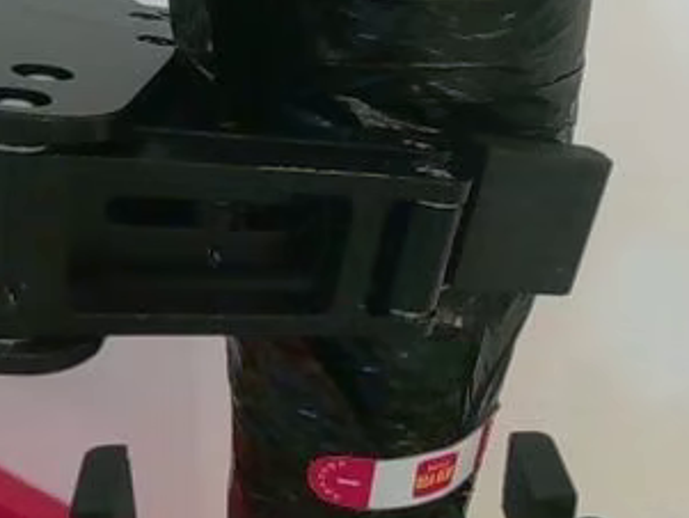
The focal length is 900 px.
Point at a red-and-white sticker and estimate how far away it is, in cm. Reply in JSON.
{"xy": [342, 480], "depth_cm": 12.9}
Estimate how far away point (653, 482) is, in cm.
28.1
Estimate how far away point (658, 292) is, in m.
0.262
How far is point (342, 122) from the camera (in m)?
0.101
